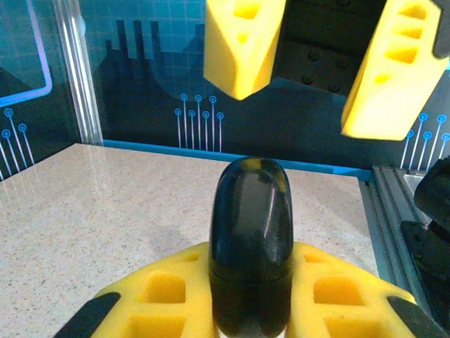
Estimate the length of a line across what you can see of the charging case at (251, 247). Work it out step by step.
Real size ≈ 1.9 cm
Edge pixels: (209, 247), (292, 247)
Size in the image = 292 - 209 = 83 px
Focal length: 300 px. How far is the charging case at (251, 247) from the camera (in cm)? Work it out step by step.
Depth = focal length × real size / size in the image = 300 × 1.9 / 83 = 6.9 cm
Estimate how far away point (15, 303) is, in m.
0.348
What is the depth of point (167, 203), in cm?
54.0
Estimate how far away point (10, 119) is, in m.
0.610
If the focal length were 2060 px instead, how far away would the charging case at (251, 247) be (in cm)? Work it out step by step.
Depth = focal length × real size / size in the image = 2060 × 1.9 / 83 = 47.2 cm
